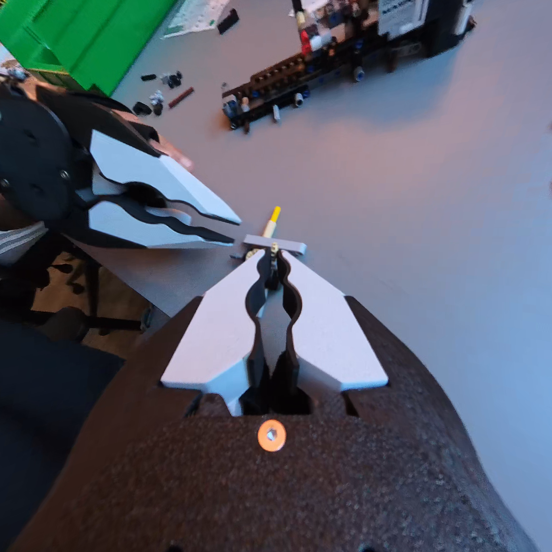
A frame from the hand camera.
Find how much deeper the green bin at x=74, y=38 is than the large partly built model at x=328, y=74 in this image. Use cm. 10.0 centimeters
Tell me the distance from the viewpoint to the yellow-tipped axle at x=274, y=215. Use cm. 19.4 centimeters
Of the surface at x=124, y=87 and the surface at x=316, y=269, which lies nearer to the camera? the surface at x=316, y=269
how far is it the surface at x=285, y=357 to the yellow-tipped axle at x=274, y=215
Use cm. 11.3 centimeters
